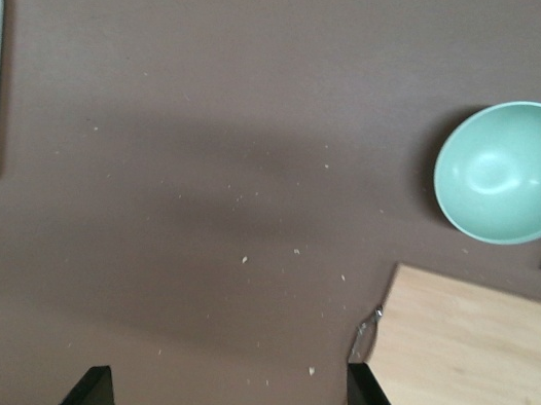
how far in front of the tool tip is the green bowl @ x=509, y=168, along the approach
Report lengths in meters. Digits only.
Answer: 0.249
Is the green bowl @ x=509, y=168 on the left or right of the gripper as seen in the photo?
Answer: right
My hand camera: how far up or down to the green bowl @ x=509, y=168 from my aim, in meters? Digits only. Count up as positive.
Answer: 0.090
